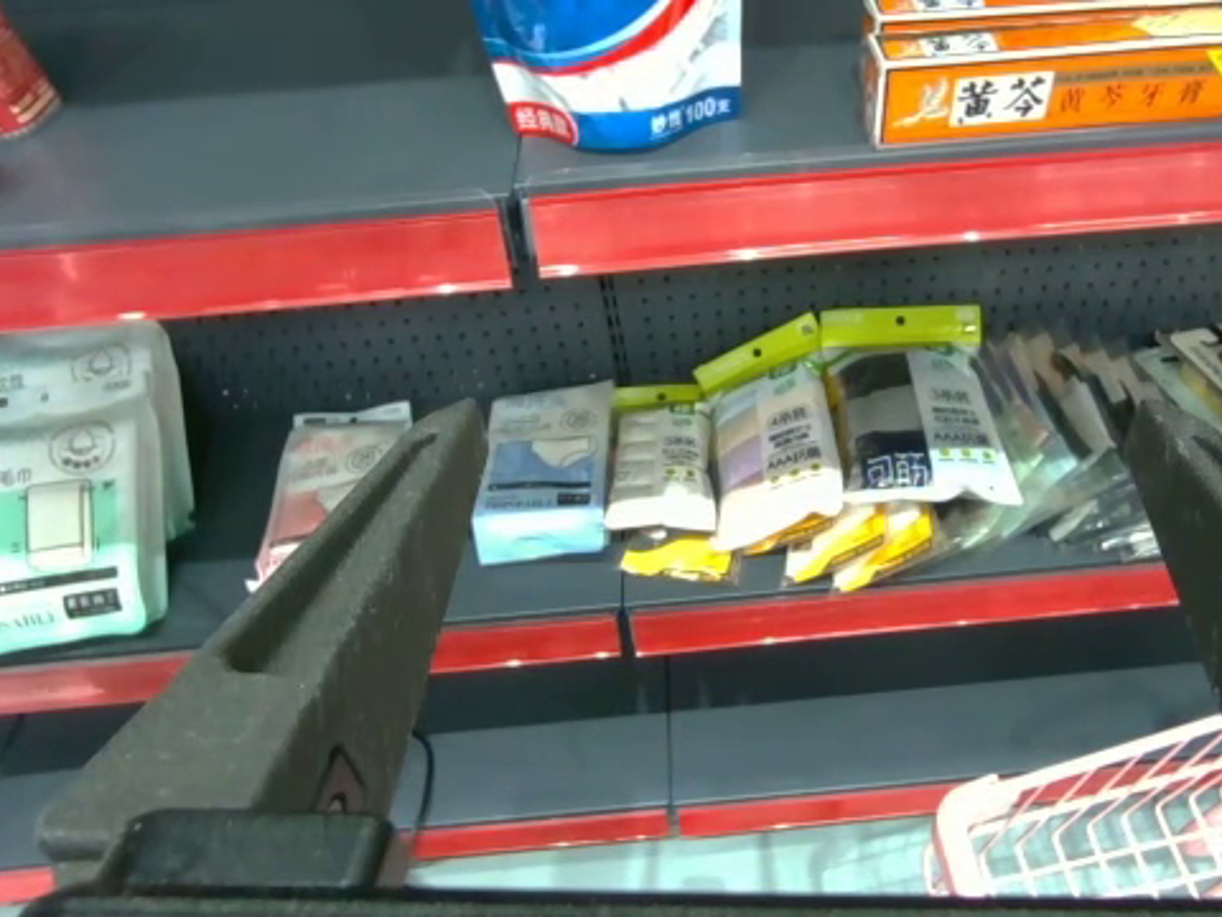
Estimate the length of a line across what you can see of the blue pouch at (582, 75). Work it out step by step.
Real size ~ 12.2 cm
Opposite edges: (495, 75), (739, 75)
Size in the image = 739 - 495 = 244 px
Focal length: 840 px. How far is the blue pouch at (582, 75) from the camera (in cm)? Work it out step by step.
Distance = focal length * real size / size in the image = 840 * 12.2 / 244 = 42.0 cm
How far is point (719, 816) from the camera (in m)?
1.005
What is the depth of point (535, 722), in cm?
106.4
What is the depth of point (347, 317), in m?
0.826
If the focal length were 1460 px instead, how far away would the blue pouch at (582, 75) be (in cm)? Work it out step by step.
Distance = focal length * real size / size in the image = 1460 * 12.2 / 244 = 73.0 cm
